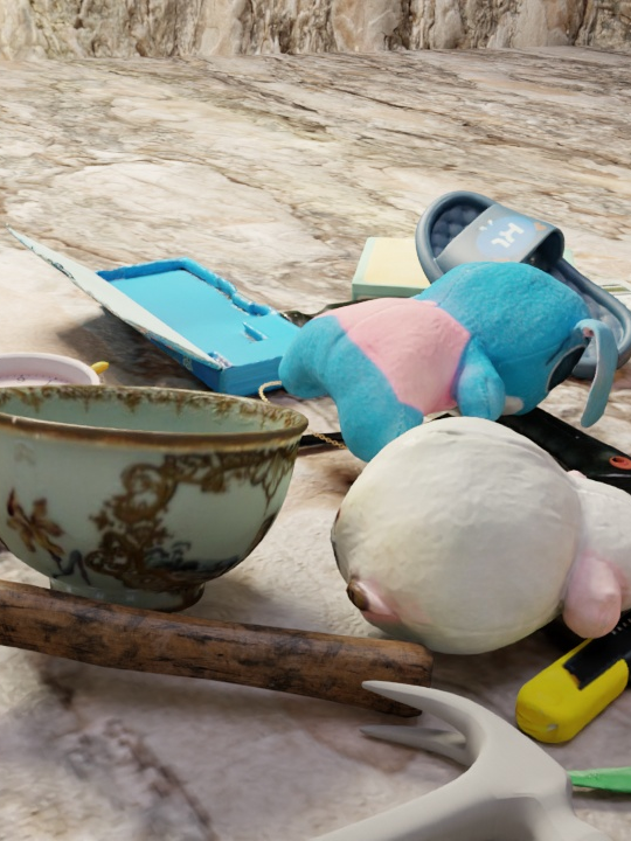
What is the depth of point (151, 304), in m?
0.79
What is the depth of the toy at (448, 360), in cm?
67.0
